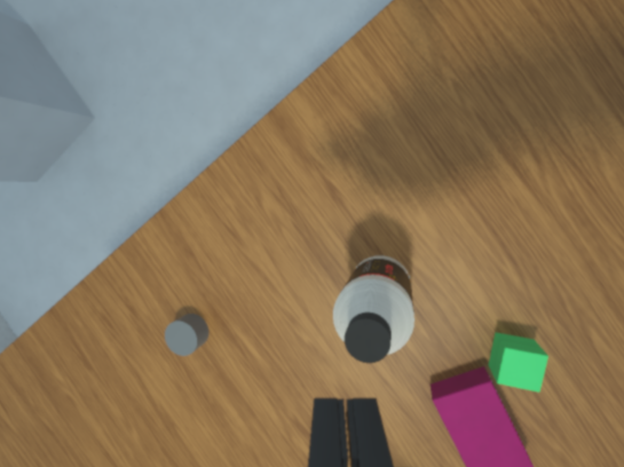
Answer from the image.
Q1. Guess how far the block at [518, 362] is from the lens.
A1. 29.2 cm

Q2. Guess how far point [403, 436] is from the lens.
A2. 36.3 cm

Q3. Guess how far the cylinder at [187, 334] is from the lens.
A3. 38.6 cm

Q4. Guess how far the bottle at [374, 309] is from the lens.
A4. 23.5 cm

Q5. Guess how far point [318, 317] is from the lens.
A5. 37.0 cm

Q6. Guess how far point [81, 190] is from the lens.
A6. 148.8 cm

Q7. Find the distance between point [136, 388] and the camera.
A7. 44.5 cm

